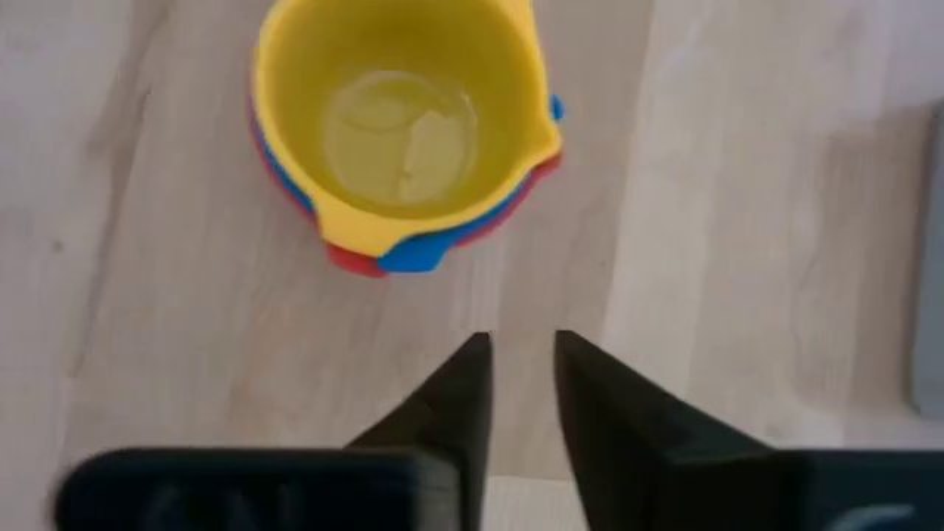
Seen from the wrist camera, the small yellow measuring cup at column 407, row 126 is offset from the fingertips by 3.4 cm to the left.
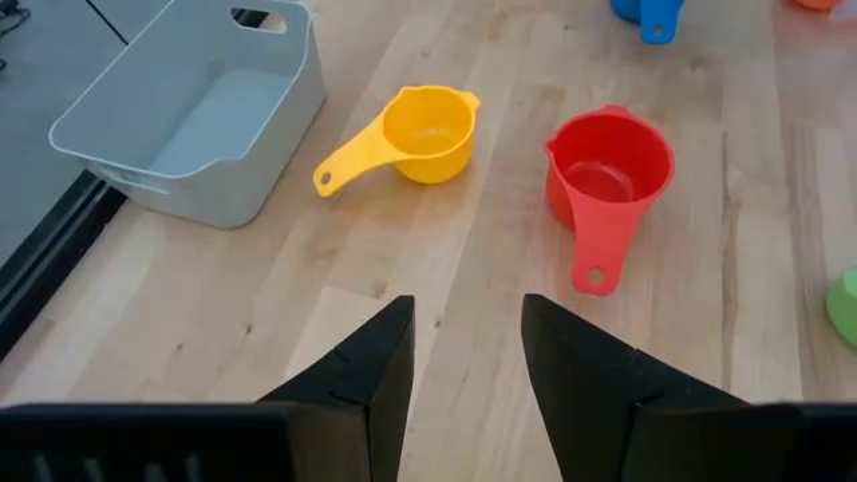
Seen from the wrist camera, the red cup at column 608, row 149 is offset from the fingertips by 12.8 cm to the right.
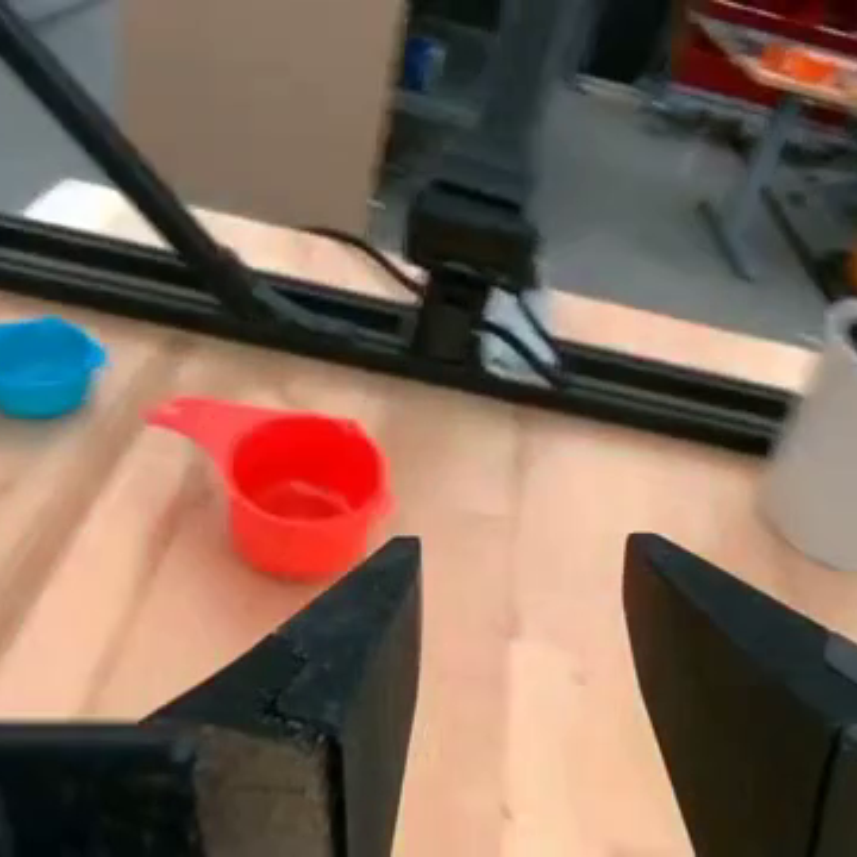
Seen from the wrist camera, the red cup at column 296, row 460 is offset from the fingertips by 9.7 cm to the left.
